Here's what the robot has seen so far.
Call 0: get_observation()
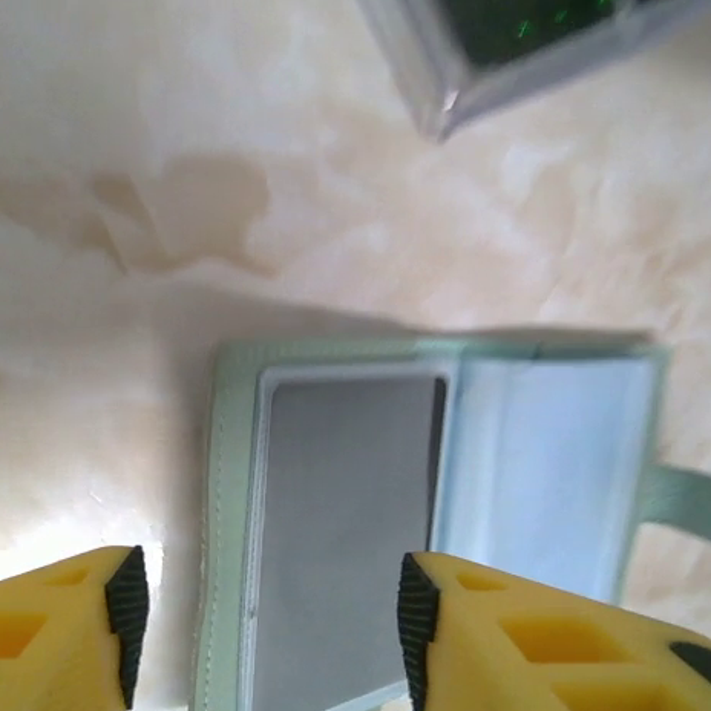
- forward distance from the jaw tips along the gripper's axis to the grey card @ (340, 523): 4cm
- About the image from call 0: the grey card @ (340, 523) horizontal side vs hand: right
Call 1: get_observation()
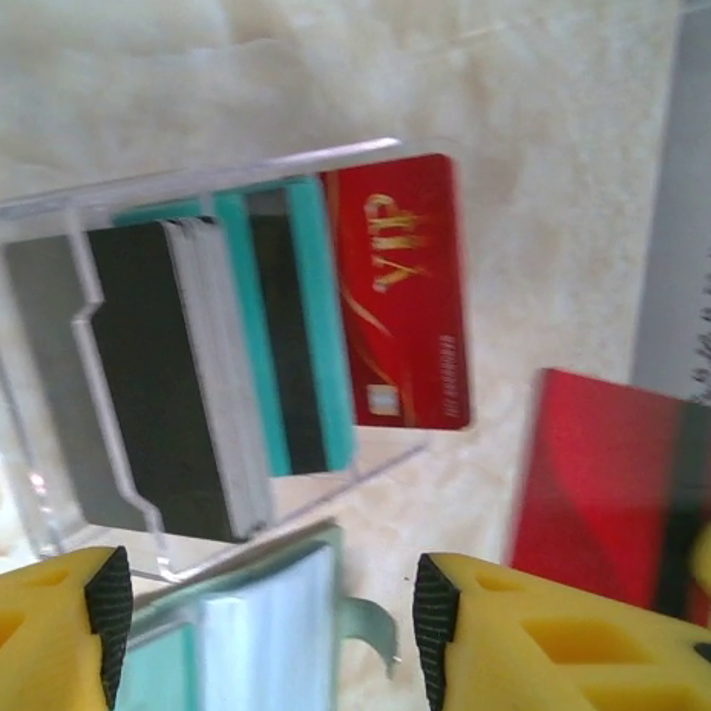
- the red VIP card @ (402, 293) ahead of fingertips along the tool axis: 10cm
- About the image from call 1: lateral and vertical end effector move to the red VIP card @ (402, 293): right by 4cm, up by 1cm
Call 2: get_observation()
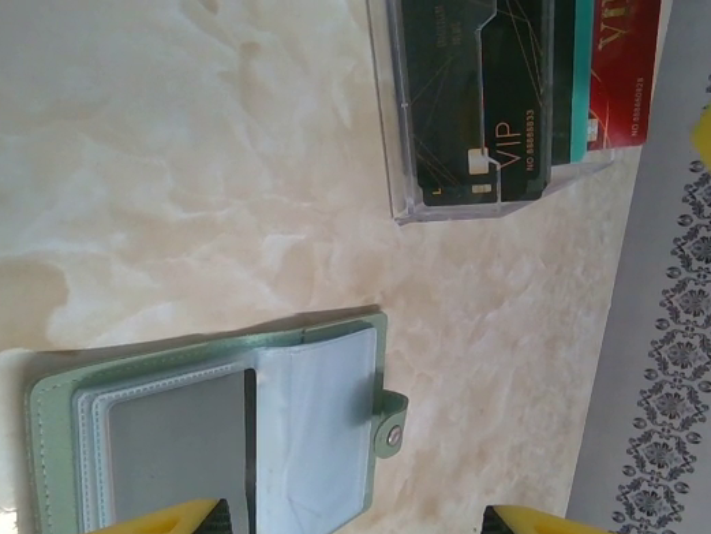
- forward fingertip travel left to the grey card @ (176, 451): 7cm
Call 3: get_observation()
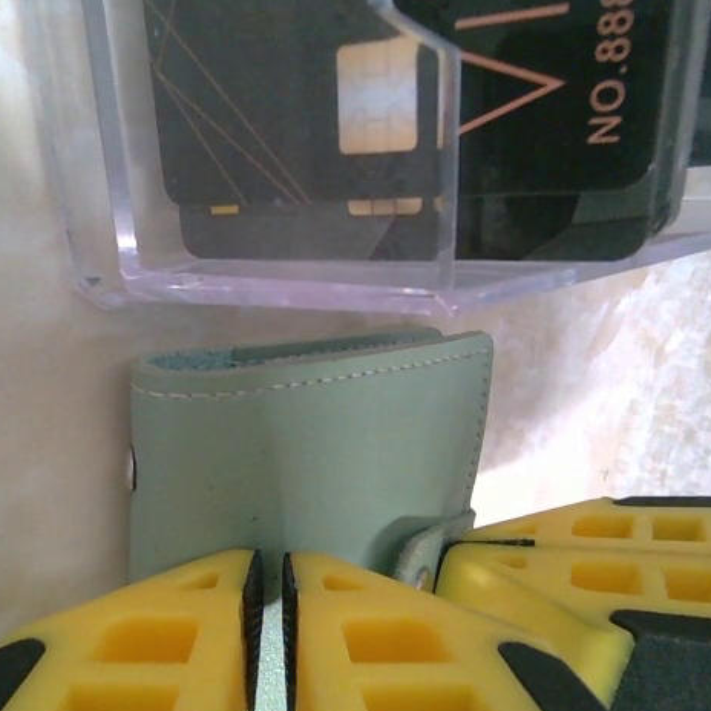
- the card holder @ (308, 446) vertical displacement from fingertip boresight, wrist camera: up by 2cm
